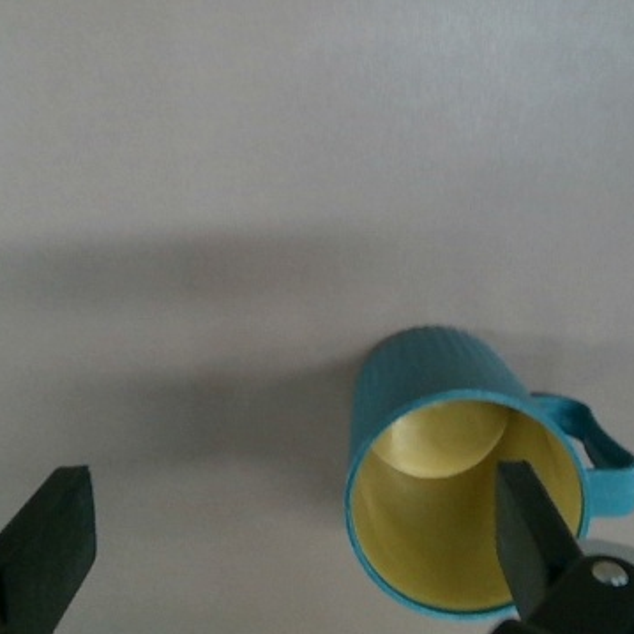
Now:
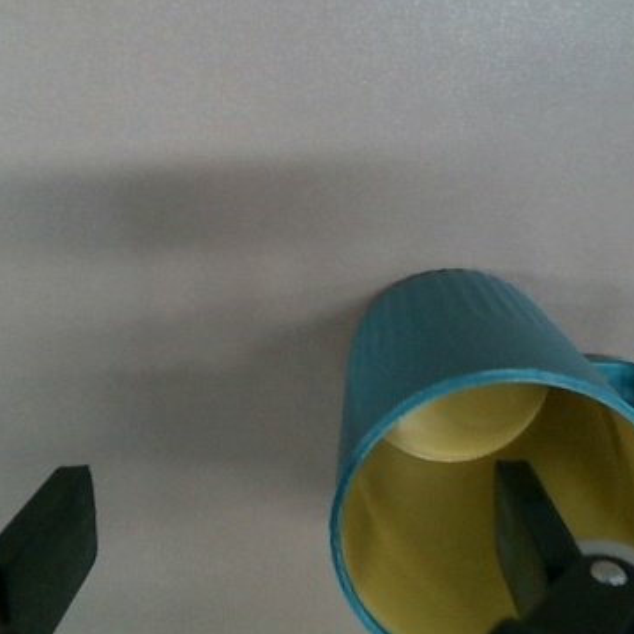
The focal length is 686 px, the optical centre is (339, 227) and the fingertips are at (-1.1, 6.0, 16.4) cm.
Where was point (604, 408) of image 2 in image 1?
[539, 427]
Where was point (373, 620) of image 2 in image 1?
[389, 586]
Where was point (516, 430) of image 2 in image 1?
[482, 453]
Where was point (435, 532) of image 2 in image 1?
[423, 532]
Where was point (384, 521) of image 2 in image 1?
[385, 520]
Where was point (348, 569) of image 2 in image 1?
[362, 547]
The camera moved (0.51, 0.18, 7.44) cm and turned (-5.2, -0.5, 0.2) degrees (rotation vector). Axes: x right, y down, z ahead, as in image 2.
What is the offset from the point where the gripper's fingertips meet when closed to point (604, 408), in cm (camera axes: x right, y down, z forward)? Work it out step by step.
In image 1: (539, 427)
Lens distortion: small
With the camera's turn undone = (539, 427) rotated by (5.2, 0.5, -0.2) degrees = (542, 361)
Disparity in x = 542 - 604 = -62 px
Pixels from centre = 542 - 339 = 203 px
Depth = (focal length × move right - pixels from centre × move ahead) / disparity = (686 × 0.51 - 203 × 7.44) / (-62) = (349.86 - 1510.32) / (-62) = -1160.46 / (-62) = 18.7 cm
Right of the camera = (x - centre x) × depth / focal length = (604 - 339) × 18.7 / 686 = 7.2 cm
Down from the camera = (y - centre y) × depth / focal length = (408 - 227) × 18.7 / 686 = 4.9 cm
Offset = (right, down, depth) - fingertips = (7.2, 4.9, 18.7) - (-1.1, 6.0, 16.4) = (8.3, -1.1, 2.3) cm
Between the fingers? no
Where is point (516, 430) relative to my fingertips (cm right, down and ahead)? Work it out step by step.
In image 1: (482, 453)
Lens distortion: small
With the camera's turn undone = (482, 453) rotated by (5.2, 0.5, -0.2) degrees = (485, 386)
Disparity in y = 386 - 430 = -44 px
Pixels from centre = 386 - 227 = 159 px
Depth = (focal length × move down - pixels from centre × move ahead) / disparity = (686 × 0.18 - 159 × 7.44) / (-44) = (123.48 - 1182.96) / (-44) = -1059.48 / (-44) = 24.1 cm
Right of the camera = (x - centre x) × depth / focal length = (516 - 339) × 24.1 / 686 = 6.2 cm
Down from the camera = (y - centre y) × depth / focal length = (430 - 227) × 24.1 / 686 = 7.1 cm
Offset = (right, down, depth) - fingertips = (6.2, 7.1, 24.1) - (-1.1, 6.0, 16.4) = (7.3, 1.1, 7.7) cm
Between the fingers? no
